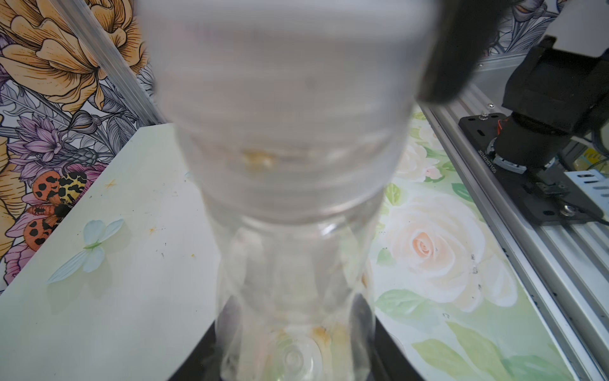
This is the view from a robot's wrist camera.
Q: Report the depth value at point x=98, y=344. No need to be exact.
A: Approximately 26 centimetres.
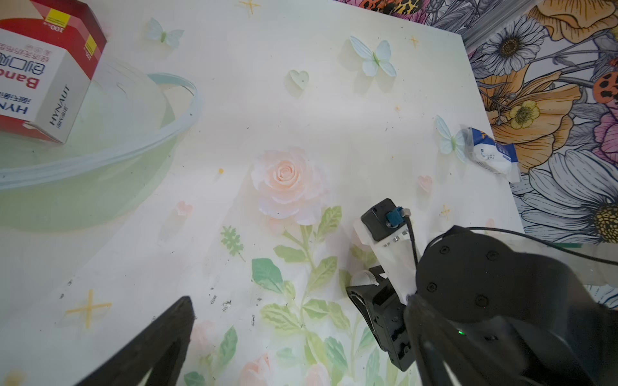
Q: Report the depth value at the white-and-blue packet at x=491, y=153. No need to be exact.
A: Approximately 46 centimetres.
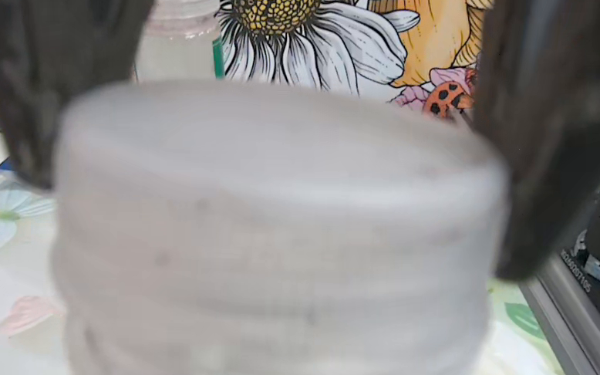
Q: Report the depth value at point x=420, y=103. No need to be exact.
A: Approximately 66 centimetres.
